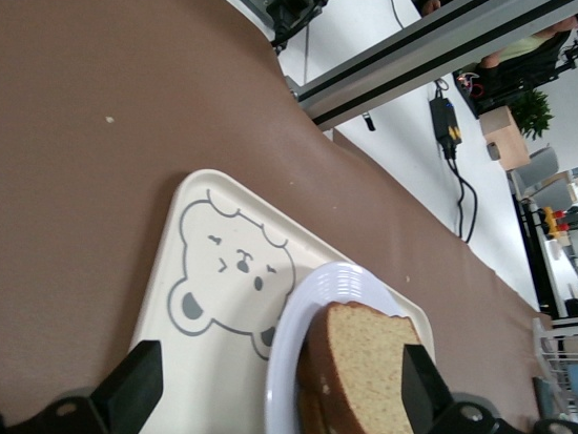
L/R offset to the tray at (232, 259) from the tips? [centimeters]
4.5cm left, approximately.
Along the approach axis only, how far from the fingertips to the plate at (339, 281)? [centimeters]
16.7cm in the pointing direction.
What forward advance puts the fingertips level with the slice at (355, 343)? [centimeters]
11.6cm.
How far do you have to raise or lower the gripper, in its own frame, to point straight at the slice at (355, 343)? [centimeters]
It's 4.0cm down.
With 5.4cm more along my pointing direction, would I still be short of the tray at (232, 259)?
yes
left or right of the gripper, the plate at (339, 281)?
Right, judging by the image.
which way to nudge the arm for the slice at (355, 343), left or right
Pretty sure it's right.
